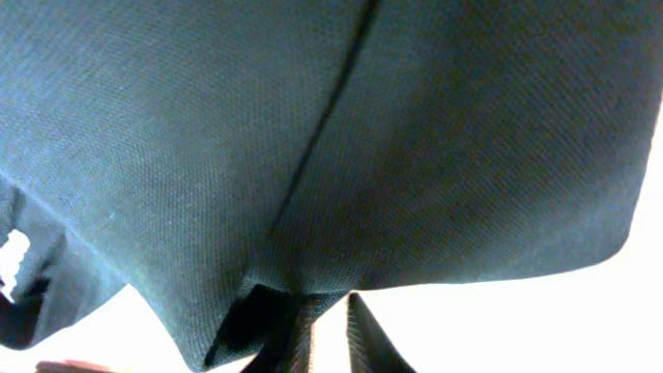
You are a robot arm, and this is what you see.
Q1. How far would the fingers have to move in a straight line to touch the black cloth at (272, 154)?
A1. It measures 1.9 in.

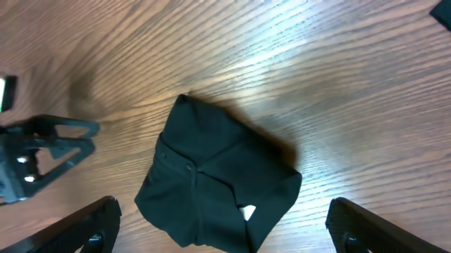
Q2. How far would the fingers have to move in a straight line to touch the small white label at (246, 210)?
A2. It measures 8.2 in.

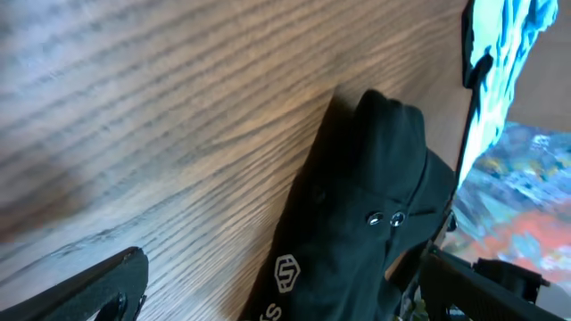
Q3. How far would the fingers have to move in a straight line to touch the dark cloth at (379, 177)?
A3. It measures 4.0 in.

